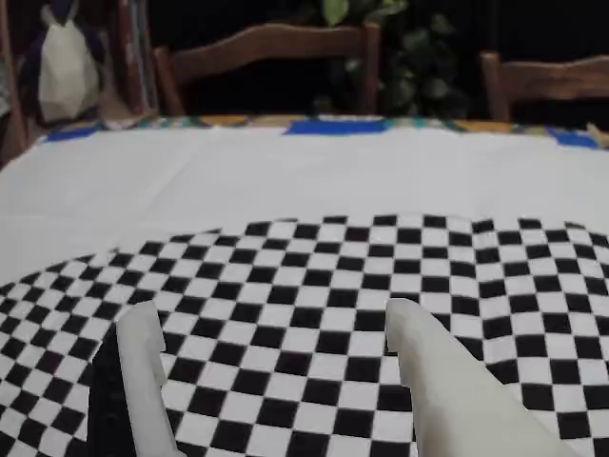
Quick check: how far is the spot at x=459, y=95 from the spot at x=444, y=259?
[A] 1.114m [B] 0.698m
B
what depth is the spot at x=384, y=150 at
[A] 0.534m [B] 0.337m
A
Compute the depth difference, the spot at x=156, y=162 minus the spot at x=202, y=432.
[A] 0.177m [B] 0.493m [C] 0.295m [D] 0.823m
C
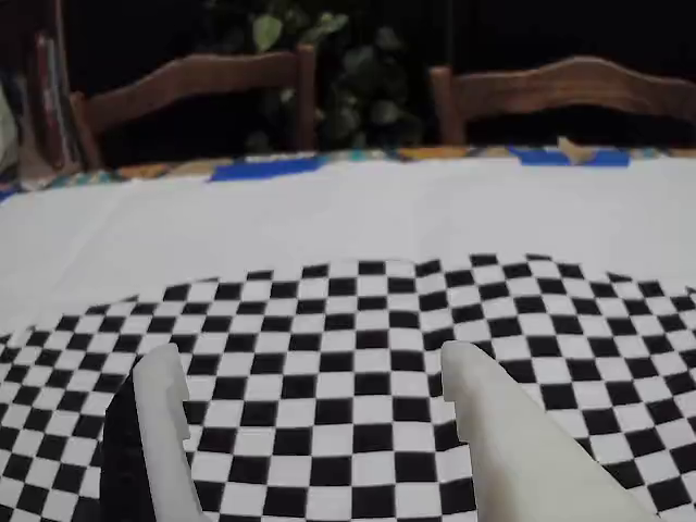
Quick check: how far is the spot at x=53, y=392 from the spot at x=161, y=72?
[A] 2.241m [B] 1.107m [C] 0.547m [D] 0.270m
C
what depth is the spot at x=593, y=422 at
[A] 0.131m [B] 0.282m [C] 0.605m
B
Compute the depth difference, the spot at x=161, y=72 minus the spot at x=53, y=392.
[A] 0.420m [B] 0.296m [C] 0.594m
A
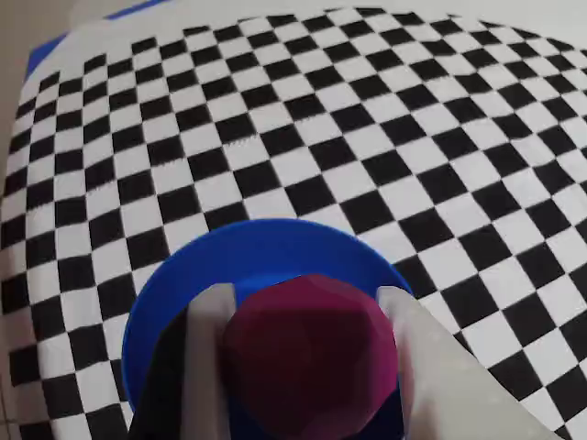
Quick check: how far is the spot at x=434, y=261 from the spot at x=437, y=291 (meters)?
0.015m
what depth is the spot at x=434, y=261 at
[A] 0.216m [B] 0.460m
A
Compute the depth difference, the spot at x=56, y=203 minus the spot at x=37, y=297.
[A] 0.061m [B] 0.037m
B
